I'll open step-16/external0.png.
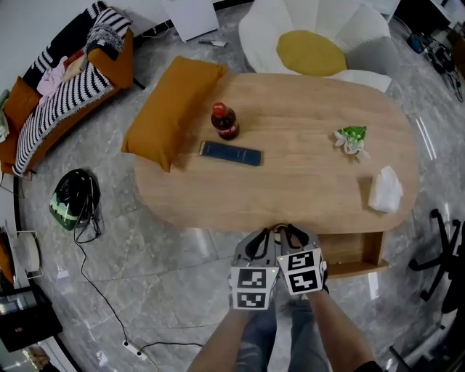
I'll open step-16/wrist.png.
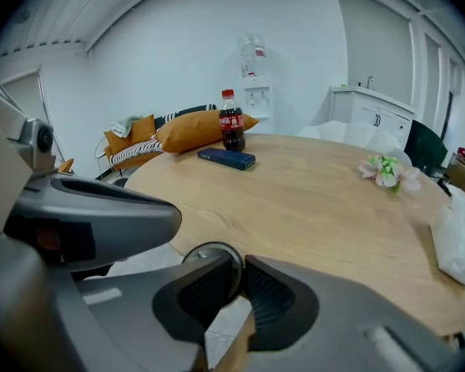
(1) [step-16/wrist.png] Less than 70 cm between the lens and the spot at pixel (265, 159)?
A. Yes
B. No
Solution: A
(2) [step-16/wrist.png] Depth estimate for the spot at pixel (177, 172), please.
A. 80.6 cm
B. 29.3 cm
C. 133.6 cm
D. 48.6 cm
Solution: B
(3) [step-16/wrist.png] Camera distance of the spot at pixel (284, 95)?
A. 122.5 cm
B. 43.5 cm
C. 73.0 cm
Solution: A
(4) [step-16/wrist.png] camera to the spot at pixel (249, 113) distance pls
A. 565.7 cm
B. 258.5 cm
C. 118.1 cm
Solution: C
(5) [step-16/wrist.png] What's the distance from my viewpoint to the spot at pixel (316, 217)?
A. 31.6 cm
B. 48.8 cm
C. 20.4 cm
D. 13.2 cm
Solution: D
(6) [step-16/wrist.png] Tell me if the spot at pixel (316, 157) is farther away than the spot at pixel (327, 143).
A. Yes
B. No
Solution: B
